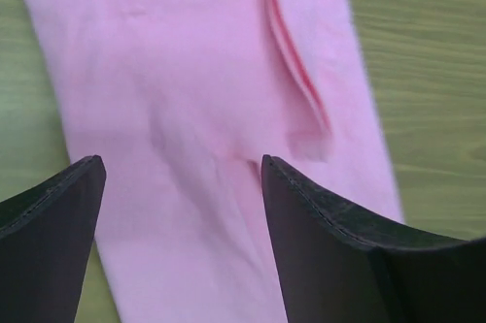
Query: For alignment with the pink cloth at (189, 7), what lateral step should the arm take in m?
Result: right by 0.001
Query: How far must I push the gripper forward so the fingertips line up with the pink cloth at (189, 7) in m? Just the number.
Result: 0.138
